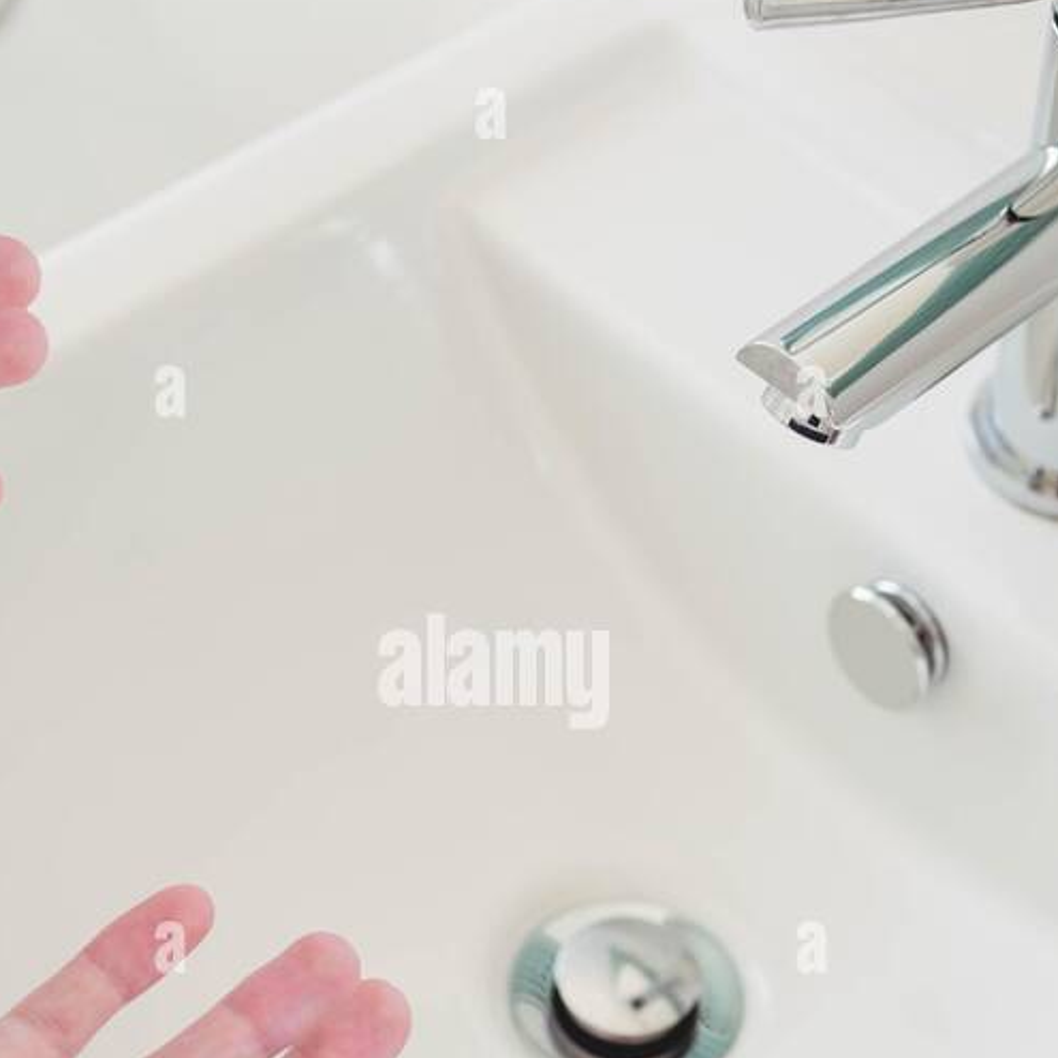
The distance from the camera to the chrome drain cover at pixel [625, 997] is 1070 mm.
